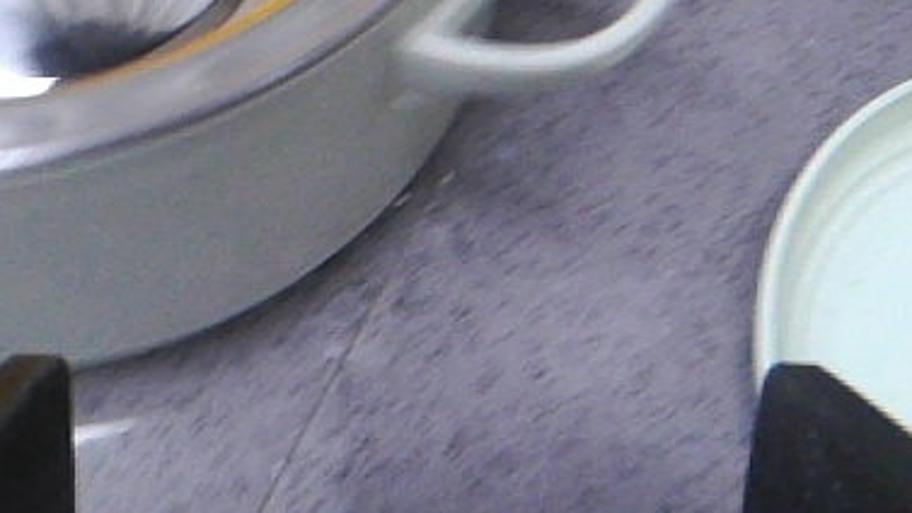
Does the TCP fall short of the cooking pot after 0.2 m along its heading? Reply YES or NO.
NO

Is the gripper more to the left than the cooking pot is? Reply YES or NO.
NO

